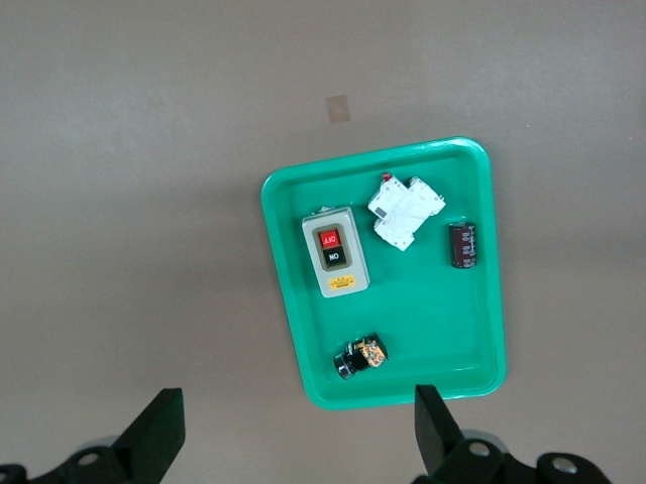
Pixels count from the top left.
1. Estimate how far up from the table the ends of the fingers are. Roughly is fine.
336 millimetres
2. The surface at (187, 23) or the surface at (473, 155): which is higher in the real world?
the surface at (473, 155)
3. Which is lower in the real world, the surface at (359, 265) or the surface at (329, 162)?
the surface at (329, 162)
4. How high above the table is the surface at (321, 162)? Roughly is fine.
20 millimetres
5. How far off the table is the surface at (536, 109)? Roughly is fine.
0 millimetres
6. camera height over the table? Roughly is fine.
475 millimetres
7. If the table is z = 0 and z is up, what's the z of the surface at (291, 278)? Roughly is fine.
26 millimetres
